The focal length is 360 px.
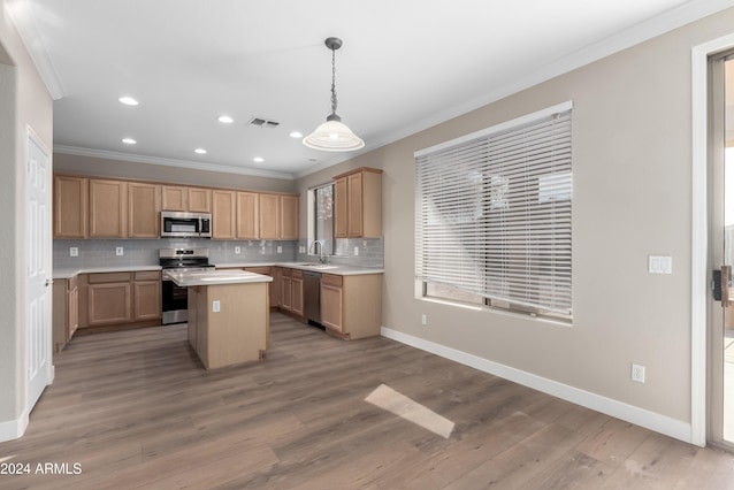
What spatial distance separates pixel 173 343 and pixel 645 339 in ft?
16.0

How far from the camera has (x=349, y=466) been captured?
2047 millimetres

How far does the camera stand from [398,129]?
462 cm

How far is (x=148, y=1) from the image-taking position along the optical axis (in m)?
2.21

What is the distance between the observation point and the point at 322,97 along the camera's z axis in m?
3.64

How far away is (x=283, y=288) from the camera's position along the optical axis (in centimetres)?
641

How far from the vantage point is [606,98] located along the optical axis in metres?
2.67

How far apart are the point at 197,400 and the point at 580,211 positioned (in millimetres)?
3397

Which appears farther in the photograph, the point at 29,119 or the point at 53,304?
the point at 53,304

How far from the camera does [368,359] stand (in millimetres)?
3924

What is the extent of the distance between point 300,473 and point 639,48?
11.5ft

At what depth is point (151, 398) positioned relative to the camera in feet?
9.61

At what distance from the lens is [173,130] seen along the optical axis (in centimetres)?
464

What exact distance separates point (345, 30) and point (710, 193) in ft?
8.46

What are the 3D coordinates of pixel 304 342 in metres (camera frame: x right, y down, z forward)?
(-0.81, 1.25, 4.61)

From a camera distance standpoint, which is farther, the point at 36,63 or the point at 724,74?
the point at 36,63

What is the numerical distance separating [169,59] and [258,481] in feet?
10.1

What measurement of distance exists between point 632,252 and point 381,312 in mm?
3076

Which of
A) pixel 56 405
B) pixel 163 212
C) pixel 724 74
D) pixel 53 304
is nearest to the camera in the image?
pixel 724 74

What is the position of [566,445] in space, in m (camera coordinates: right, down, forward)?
(1.25, 1.26, 2.25)

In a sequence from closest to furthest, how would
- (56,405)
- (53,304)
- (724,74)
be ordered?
(724,74)
(56,405)
(53,304)

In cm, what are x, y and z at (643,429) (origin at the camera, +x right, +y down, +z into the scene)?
(186, 124, 242)

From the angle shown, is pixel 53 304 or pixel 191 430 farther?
pixel 53 304
